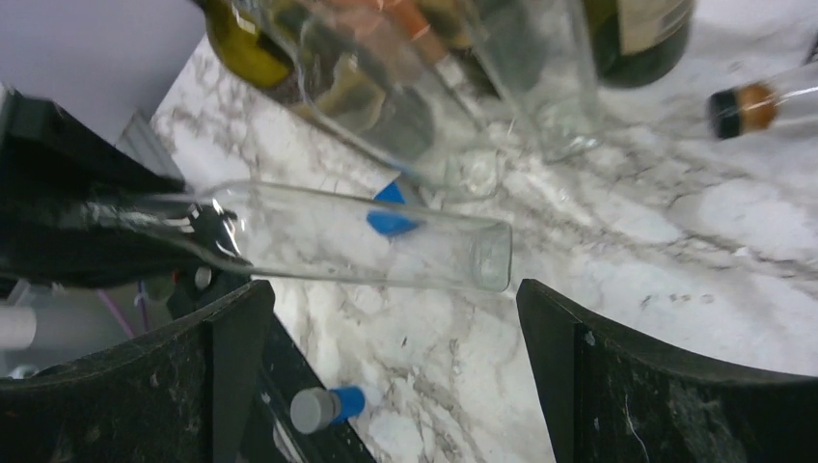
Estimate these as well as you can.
What's the fingertip-to-target distance if the target is the marble at (666, 222)? (in cm) Format: JSON Answer: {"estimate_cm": 23.8}
how far left-right is the labelled bottle at (774, 101) relative to the hand
(in cm) Format: JSON Use signs: + is right. Answer: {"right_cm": 20.3}
How far does the arm still need to advance before the fingertips are even with the labelled bottle at (774, 101)? (in cm) Format: JSON Answer: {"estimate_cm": 11.8}
